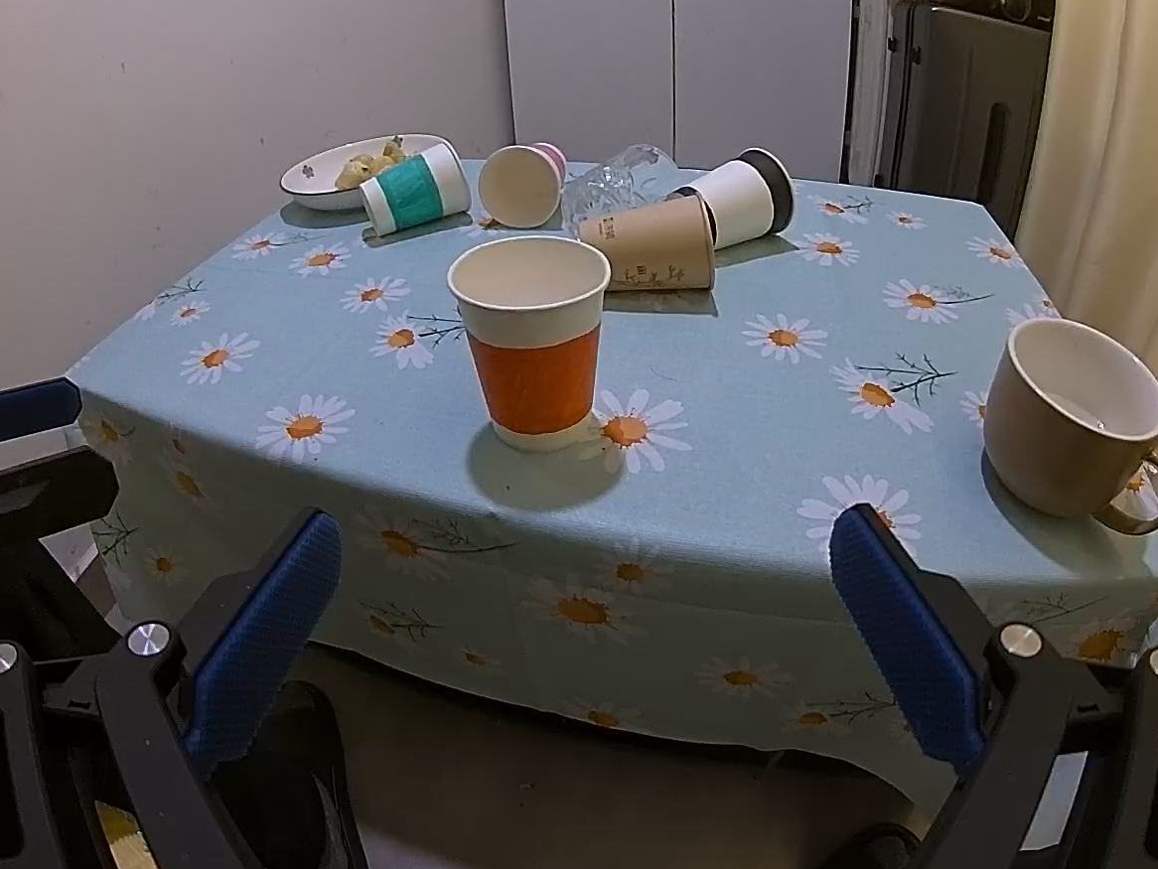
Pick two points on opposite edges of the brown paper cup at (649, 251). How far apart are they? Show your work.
Real size ≈ 5.7 cm
Opposite edges: (639, 208), (659, 289)
Size in the image = √((659 − 639)² + (289 − 208)²) = 83 px
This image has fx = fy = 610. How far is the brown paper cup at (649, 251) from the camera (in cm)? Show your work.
Depth = focal length × real size / size in the image = 610 × 5.7 / 83 = 41.9 cm
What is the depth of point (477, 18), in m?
1.54
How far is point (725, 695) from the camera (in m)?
0.32
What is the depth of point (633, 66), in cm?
163.1
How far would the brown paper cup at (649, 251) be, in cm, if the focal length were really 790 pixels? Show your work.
Depth = focal length × real size / size in the image = 790 × 5.7 / 83 = 54.3 cm
